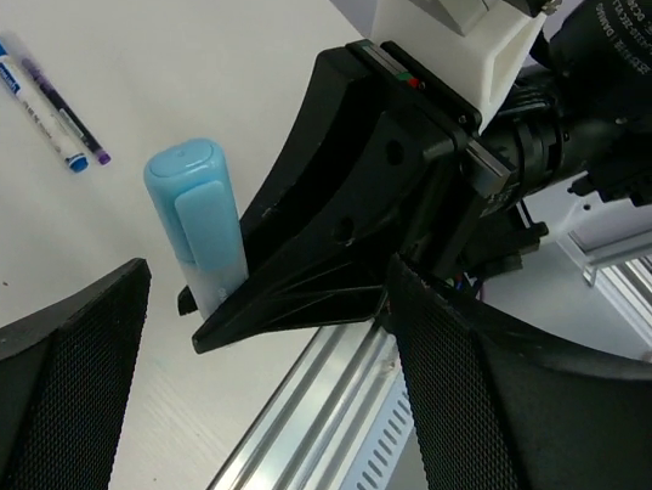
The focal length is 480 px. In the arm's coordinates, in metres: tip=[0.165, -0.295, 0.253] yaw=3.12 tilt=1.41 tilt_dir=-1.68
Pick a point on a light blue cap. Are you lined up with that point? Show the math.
Light blue cap: pixel (186, 178)
Spot straight below the gripper: (217, 301)
Gap right in the image ≈ -0.033 m
Gap up in the image ≈ 0.013 m
Image right, in the arm's axes = (cos(yaw), sin(yaw)) = (cos(3.12), sin(3.12)) = (-1.000, 0.022)
Image up, in the arm's axes = (-sin(yaw), cos(yaw)) = (-0.022, -1.000)
Move = gap right × image right + gap up × image up = -0.033 × (-1.000, 0.022) + 0.013 × (-0.022, -1.000) = (0.033, -0.014) m
Goal = tip + move = (0.165, -0.295) + (0.033, -0.014) = (0.198, -0.309) m
Distance to move = √(0.033² + (-0.014)²) = 0.036 m
Lined up (within 0.02 m)? 0.036 ≥ 0.02, so no
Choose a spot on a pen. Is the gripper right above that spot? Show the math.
Pen: pixel (49, 125)
Spot straight below the gripper: (217, 301)
Gap right in the image ≈ -0.078 m
Gap up in the image ≈ 0.188 m
Image right, in the arm's axes = (cos(yaw), sin(yaw)) = (cos(3.12), sin(3.12)) = (-1.000, 0.022)
Image up, in the arm's axes = (-sin(yaw), cos(yaw)) = (-0.022, -1.000)
Move = gap right × image right + gap up × image up = -0.078 × (-1.000, 0.022) + 0.188 × (-0.022, -1.000) = (0.074, -0.190) m
Goal = tip + move = (0.165, -0.295) + (0.074, -0.190) = (0.239, -0.485) m
Distance to move = √(0.074² + (-0.190)²) = 0.204 m
Lined up (within 0.02 m)? 0.204 ≥ 0.02, so no
